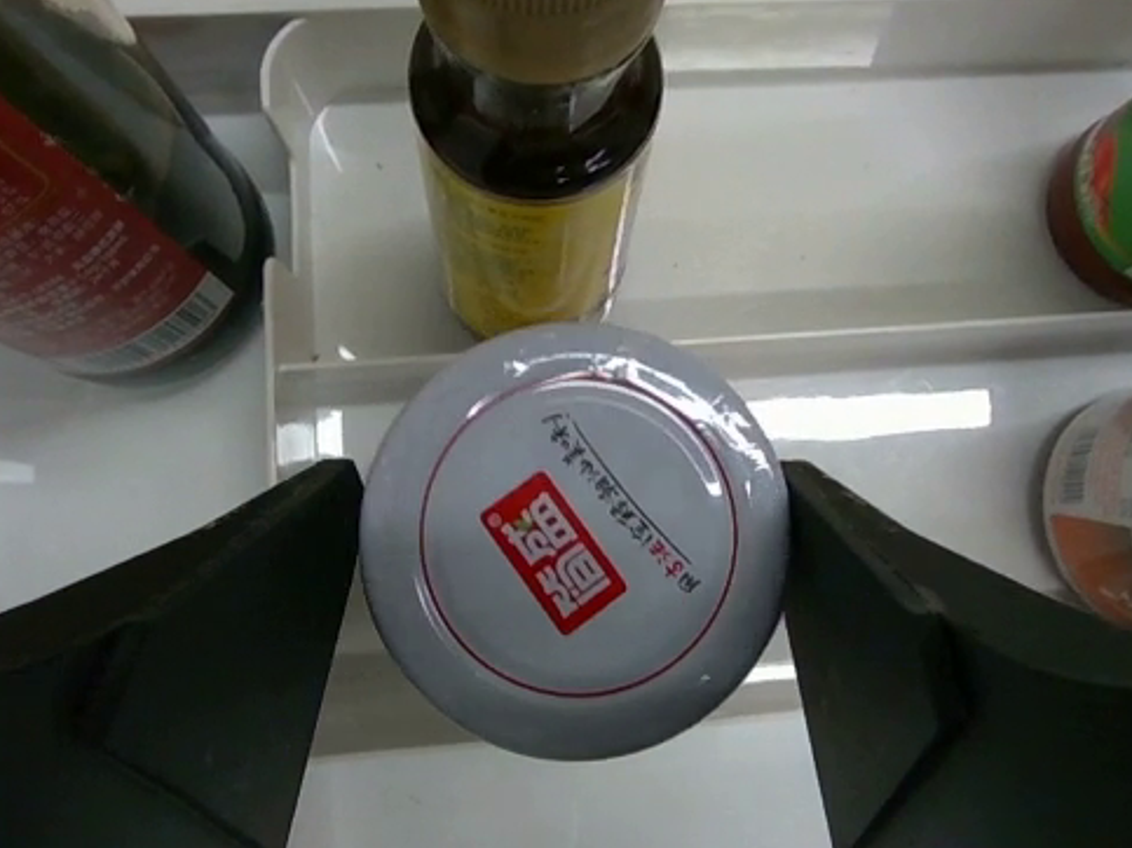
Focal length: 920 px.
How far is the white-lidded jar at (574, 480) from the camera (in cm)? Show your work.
Actual size ≈ 6.0 cm
Endpoints: (574, 326), (574, 757)
Size in the image = 757 − 326 = 431 px
Distance from the camera = focal length × actual size ÷ size in the image = 920 × 6.0 ÷ 431 = 12.8 cm
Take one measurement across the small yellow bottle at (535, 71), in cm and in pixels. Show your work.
Actual size ≈ 3.5 cm
Endpoints: (411, 71), (662, 71)
Size in the image = 662 − 411 = 251 px
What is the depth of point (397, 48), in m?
0.216
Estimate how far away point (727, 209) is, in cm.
23.8
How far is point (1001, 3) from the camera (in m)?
0.220
